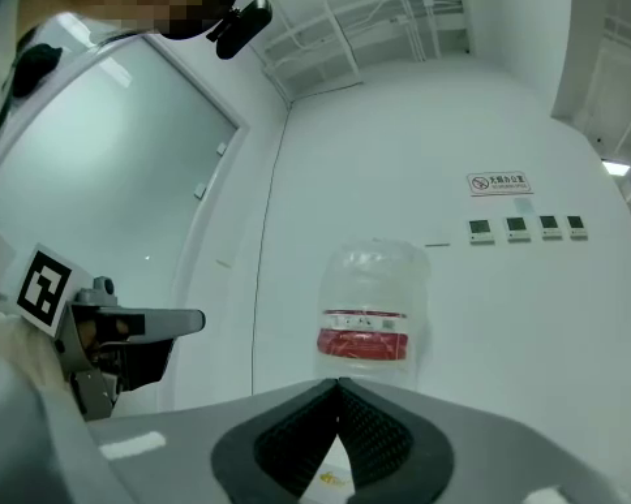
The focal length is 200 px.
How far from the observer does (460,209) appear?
637 mm

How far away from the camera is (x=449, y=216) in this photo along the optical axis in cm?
64.8

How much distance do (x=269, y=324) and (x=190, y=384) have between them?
0.51 meters

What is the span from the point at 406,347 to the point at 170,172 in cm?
125.7

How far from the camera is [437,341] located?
0.50 meters

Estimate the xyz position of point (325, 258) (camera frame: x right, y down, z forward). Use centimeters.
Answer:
(4.0, 2.7, 82.5)

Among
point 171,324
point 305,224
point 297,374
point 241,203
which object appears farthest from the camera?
point 241,203

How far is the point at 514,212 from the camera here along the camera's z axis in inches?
20.67

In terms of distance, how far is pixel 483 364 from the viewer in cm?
40.5

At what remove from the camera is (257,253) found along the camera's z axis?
41.02 inches

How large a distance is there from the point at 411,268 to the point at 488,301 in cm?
34.8

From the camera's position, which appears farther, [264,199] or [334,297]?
[264,199]

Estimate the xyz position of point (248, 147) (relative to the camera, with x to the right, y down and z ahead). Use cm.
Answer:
(-48.3, -74.7, 133.4)

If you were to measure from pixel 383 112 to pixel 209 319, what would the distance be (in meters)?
1.58

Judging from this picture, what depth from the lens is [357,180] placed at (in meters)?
0.93

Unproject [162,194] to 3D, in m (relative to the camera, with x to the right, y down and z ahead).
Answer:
(-0.758, -0.298, 0.859)

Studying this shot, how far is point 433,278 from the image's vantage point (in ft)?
1.94

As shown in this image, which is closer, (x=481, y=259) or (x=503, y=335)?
(x=503, y=335)

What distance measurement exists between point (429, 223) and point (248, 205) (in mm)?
1064

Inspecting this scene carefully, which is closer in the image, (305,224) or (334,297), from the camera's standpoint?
(334,297)

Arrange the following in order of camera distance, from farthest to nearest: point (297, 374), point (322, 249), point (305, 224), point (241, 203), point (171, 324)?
point (241, 203)
point (305, 224)
point (322, 249)
point (297, 374)
point (171, 324)

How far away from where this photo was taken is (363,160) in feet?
3.22

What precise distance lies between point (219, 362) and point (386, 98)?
1.94 metres
